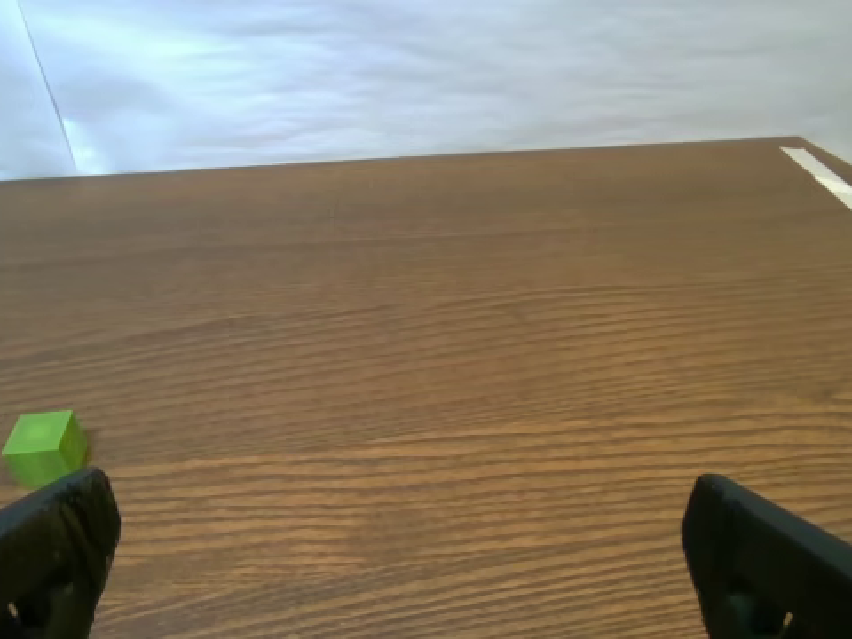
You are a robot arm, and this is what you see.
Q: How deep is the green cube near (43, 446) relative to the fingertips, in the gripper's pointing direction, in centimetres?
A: around 14.7 cm
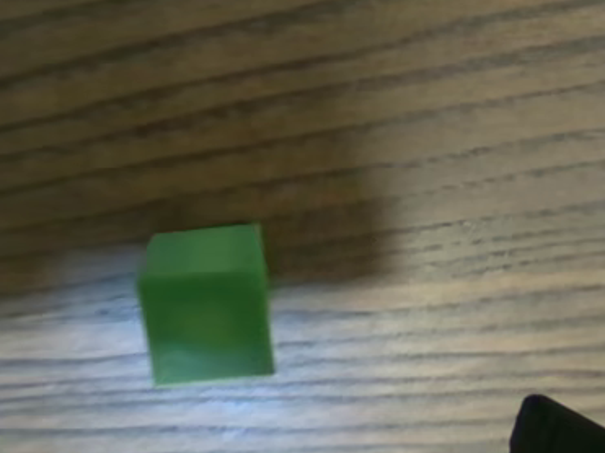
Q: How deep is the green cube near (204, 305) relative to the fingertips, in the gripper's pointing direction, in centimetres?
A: around 1.8 cm
